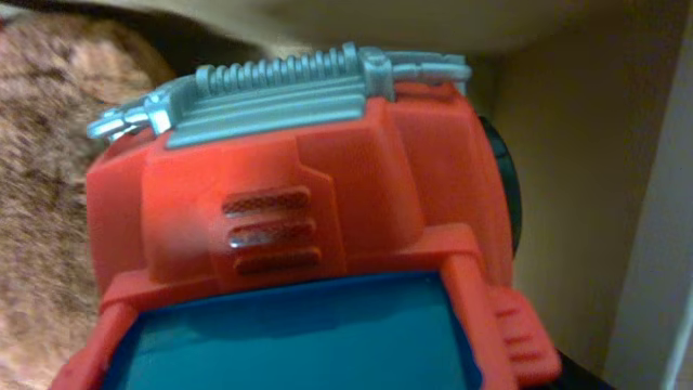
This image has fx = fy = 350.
From where the camera is, is the plush @ (x=44, y=129) the more distant one compared to the truck @ (x=303, y=217)? Yes.
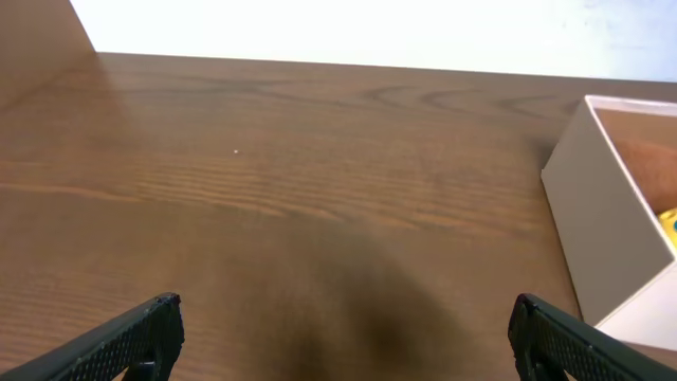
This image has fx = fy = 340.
From where the camera is, is point (x=67, y=200) the more distant one compared to the container @ (x=603, y=212)? Yes.
